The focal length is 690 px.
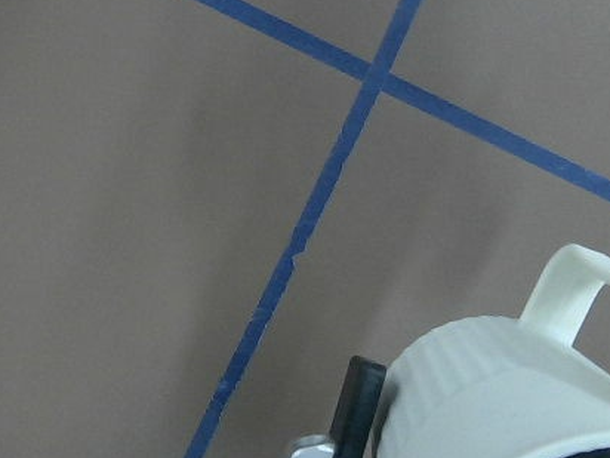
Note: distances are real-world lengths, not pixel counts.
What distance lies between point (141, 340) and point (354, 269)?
0.120m

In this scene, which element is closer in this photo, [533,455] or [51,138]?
[533,455]

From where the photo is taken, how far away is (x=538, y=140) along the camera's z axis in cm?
34.9

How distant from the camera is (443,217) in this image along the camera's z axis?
0.357 m

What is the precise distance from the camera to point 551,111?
0.346 m

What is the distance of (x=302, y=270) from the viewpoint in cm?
36.5

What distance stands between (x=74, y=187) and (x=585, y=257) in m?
0.255

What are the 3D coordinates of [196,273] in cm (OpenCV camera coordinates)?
(-5.7, 2.3, 36.7)

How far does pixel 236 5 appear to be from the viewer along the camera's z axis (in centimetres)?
34.4

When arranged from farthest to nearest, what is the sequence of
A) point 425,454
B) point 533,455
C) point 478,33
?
point 478,33, point 425,454, point 533,455

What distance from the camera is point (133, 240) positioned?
0.365 meters

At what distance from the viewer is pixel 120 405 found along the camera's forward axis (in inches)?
14.98

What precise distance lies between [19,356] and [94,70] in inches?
6.17

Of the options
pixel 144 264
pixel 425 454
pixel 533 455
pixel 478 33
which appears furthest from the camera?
pixel 144 264

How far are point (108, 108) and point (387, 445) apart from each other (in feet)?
0.783

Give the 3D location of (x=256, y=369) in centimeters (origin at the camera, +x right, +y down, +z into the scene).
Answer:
(-2.6, 7.6, 37.5)

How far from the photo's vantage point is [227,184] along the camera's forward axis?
1.177 ft

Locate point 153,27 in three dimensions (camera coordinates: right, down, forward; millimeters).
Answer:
(-75, -100, 347)

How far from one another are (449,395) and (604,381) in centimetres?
4.1

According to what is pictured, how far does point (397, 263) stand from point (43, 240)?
18.5 cm

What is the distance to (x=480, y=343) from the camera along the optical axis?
0.646 ft

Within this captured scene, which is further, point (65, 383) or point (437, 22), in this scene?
point (65, 383)

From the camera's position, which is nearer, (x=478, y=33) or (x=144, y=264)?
(x=478, y=33)
